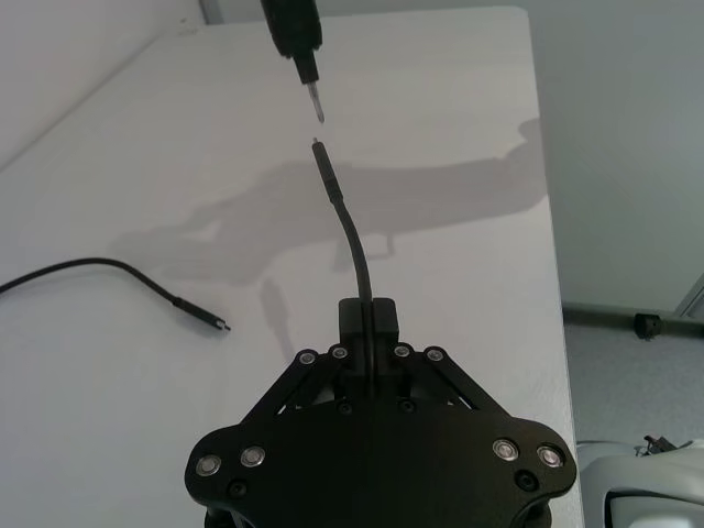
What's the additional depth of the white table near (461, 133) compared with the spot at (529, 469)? 0.264m
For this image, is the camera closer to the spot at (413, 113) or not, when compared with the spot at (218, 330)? no
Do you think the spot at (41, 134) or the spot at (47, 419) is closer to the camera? the spot at (47, 419)
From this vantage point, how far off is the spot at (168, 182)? 0.376m
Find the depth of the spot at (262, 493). 0.094m
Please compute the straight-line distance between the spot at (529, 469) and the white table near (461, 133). 0.312m
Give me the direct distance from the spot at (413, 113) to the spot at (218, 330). 0.260m
